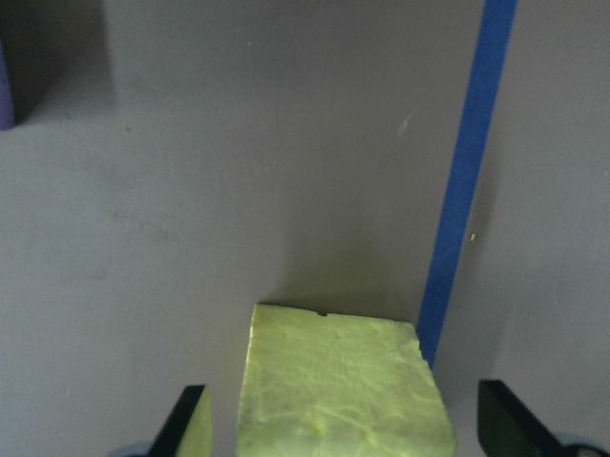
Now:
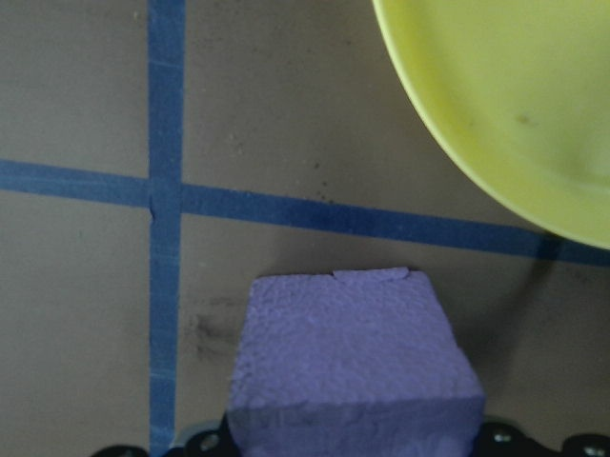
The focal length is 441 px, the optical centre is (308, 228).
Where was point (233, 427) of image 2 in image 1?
on the gripper
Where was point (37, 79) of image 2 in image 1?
out of view
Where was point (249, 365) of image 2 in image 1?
moved
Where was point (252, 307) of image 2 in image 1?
moved
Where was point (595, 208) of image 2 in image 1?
out of view
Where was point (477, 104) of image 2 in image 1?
out of view
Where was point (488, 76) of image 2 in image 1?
out of view
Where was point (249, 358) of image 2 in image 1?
moved
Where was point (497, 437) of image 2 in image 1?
on the gripper
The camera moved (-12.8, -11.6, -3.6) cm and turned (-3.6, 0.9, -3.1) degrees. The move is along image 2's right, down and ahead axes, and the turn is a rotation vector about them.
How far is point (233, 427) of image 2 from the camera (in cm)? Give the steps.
In image 1: it moves with the camera, so can't triangulate
Estimated depth ≈ 10.6 cm
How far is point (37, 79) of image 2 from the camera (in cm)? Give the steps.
In image 1: out of view, so can't triangulate
Estimated depth ≈ 12.9 cm
